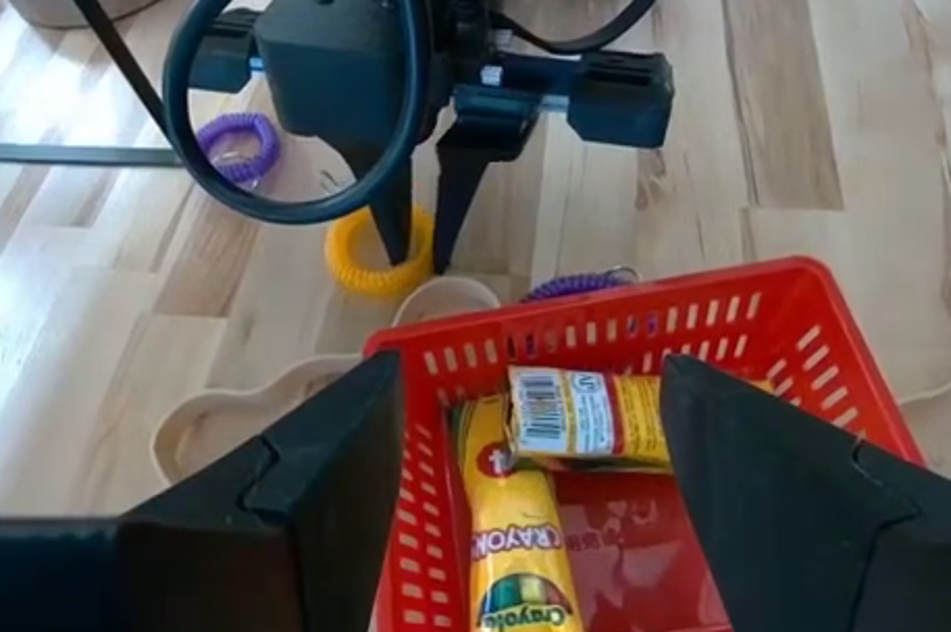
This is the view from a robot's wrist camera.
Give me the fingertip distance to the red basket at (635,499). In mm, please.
147 millimeters
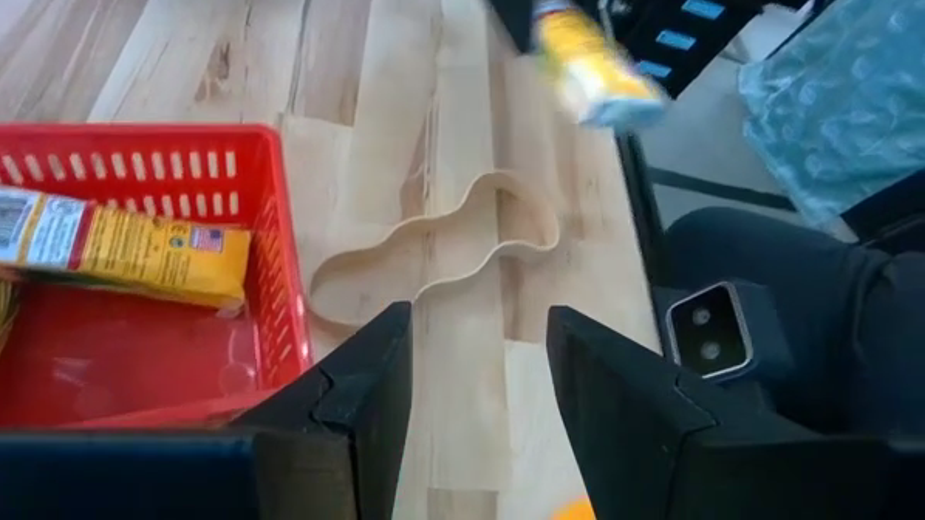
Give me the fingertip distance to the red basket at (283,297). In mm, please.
97 millimeters
